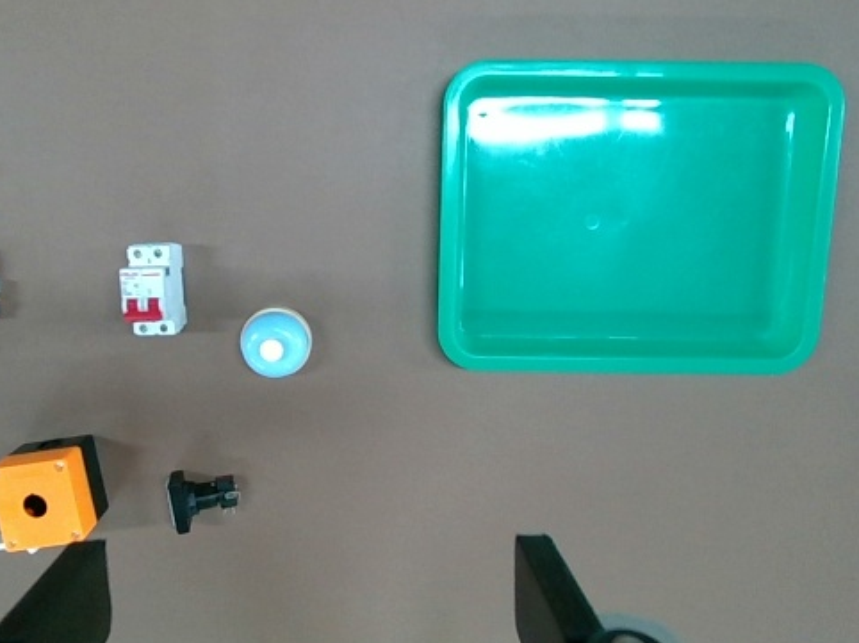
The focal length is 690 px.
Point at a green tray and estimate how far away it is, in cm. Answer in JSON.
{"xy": [635, 207], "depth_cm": 60.9}
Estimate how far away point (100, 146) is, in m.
0.612
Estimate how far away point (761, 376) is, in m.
0.632
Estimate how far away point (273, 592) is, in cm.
67.8
